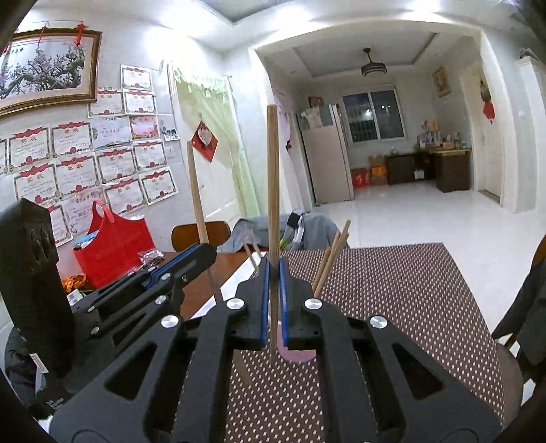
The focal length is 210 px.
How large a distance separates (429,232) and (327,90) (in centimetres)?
365.5

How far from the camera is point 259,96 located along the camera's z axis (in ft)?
6.965

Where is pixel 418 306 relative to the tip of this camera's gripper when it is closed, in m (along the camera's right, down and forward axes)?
(0.291, 0.154, 0.188)

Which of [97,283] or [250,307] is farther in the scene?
[97,283]

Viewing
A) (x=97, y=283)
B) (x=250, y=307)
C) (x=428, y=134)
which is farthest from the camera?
(x=428, y=134)

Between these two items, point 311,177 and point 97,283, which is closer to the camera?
point 97,283

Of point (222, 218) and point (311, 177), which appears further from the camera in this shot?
point (311, 177)

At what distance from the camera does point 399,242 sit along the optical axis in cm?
188.5

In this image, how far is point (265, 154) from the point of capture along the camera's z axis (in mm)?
2315

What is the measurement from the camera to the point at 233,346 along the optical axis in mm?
68

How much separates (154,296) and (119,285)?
0.185ft

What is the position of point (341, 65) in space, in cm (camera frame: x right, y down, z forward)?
(134.5, -284.8, 322.1)

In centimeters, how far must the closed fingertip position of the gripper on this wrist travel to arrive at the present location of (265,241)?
73.3

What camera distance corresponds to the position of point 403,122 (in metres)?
3.647

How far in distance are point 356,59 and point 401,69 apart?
1.202 meters

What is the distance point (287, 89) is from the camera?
10.582 feet

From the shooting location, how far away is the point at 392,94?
11.609ft

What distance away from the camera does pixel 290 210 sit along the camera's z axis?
2.432m

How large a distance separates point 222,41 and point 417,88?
4.053m

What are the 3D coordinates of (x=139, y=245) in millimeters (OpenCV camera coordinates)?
(-638, 161, 870)

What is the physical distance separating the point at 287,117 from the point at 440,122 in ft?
10.994

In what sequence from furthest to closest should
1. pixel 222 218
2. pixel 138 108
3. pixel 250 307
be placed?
pixel 222 218, pixel 138 108, pixel 250 307

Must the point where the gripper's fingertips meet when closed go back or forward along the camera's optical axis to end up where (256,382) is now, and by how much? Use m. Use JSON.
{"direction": "forward", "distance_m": 0.130}

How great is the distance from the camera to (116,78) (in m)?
0.878

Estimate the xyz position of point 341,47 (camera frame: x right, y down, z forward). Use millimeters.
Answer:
(1105, -2629, 2476)

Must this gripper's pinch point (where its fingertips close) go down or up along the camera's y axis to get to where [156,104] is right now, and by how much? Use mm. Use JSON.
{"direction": "up", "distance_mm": 814}

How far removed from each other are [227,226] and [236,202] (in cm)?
134.5
